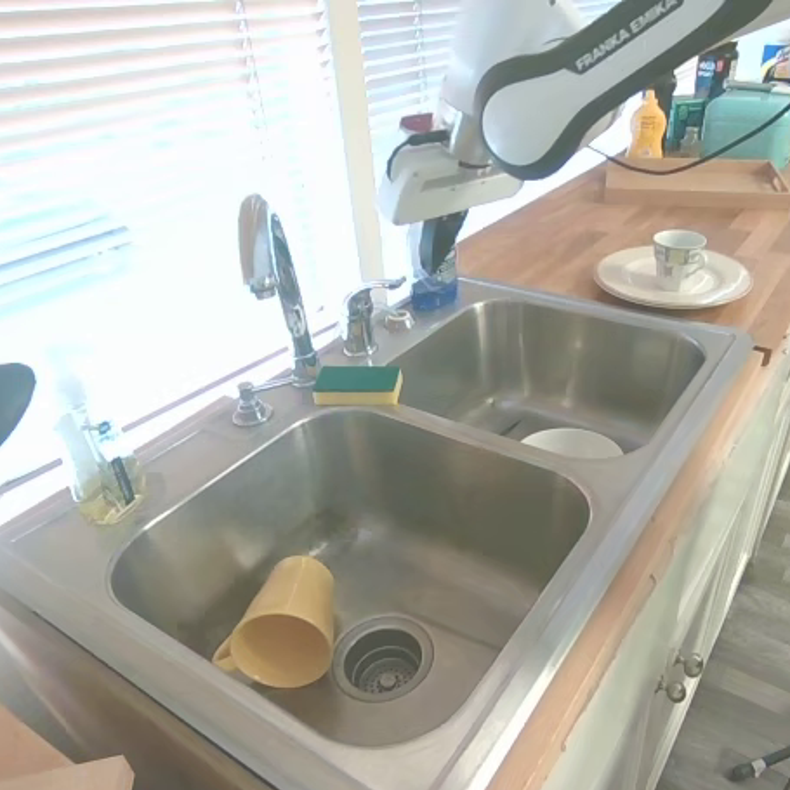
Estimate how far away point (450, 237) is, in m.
0.81
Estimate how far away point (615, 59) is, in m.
0.51
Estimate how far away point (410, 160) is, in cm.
68.0
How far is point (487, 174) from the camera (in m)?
0.77
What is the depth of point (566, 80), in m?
0.53
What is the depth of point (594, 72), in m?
0.52
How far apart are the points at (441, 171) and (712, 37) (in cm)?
30.0
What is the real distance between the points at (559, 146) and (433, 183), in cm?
19.3
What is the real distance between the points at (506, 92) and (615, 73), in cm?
8.8
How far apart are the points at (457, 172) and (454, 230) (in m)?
0.09
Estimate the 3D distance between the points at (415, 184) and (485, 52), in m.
0.14
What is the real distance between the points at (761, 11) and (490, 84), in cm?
20.6
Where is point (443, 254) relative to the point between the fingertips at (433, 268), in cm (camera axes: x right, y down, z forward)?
1.4, -1.1, -2.6
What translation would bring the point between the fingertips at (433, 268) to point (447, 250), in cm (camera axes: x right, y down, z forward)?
1.9, -1.5, -2.6
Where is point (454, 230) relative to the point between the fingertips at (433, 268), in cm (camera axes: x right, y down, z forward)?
2.8, -3.5, -4.7
